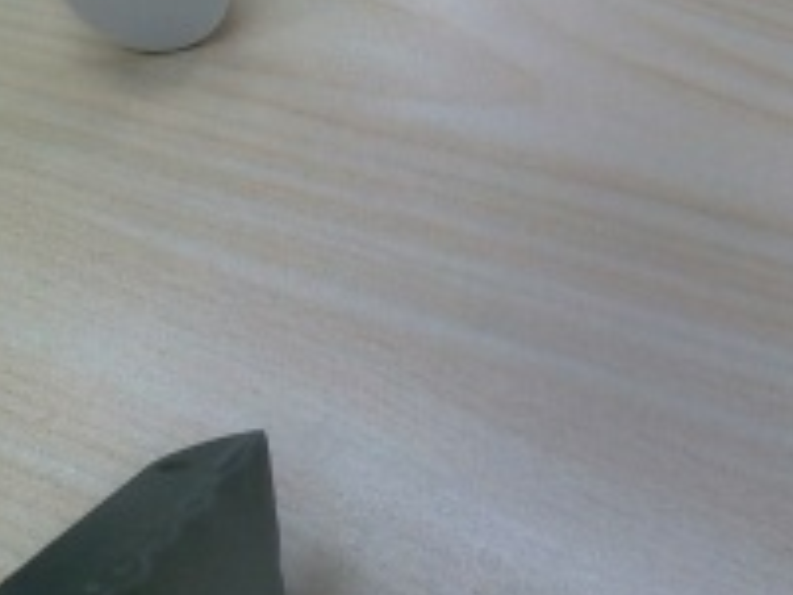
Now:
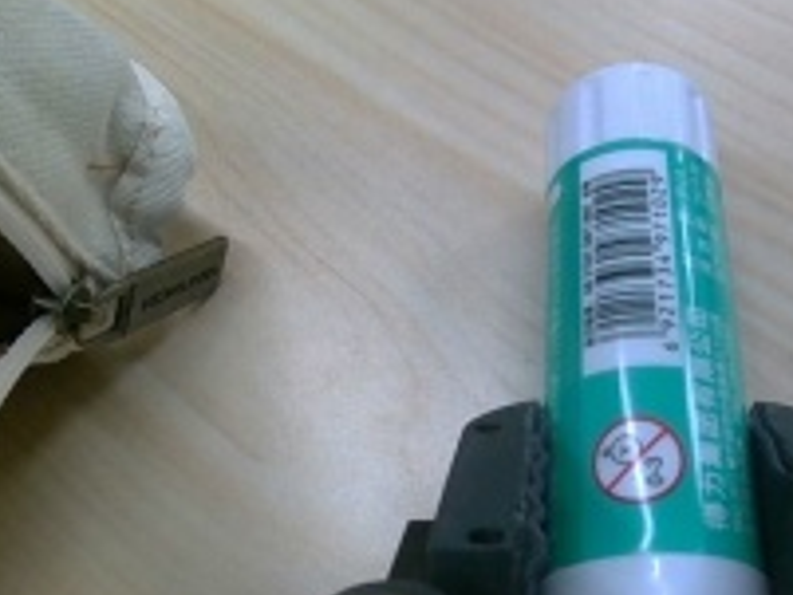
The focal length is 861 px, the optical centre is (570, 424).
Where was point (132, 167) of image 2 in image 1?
out of view
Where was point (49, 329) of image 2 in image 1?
out of view
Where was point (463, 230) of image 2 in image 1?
out of view
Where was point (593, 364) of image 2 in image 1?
out of view
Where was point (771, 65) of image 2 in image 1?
out of view
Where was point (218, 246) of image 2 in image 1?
out of view
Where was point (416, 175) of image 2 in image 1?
out of view
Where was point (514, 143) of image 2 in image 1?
out of view
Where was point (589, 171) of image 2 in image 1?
out of view
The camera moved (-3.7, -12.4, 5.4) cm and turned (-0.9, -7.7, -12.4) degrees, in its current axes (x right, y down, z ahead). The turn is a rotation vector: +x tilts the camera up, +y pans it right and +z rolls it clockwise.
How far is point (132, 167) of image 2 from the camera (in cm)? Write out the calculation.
Match in image 1: out of view, so can't triangulate
Estimated depth ≈ 11.3 cm
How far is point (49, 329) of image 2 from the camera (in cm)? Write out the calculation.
Match in image 1: out of view, so can't triangulate
Estimated depth ≈ 10.1 cm
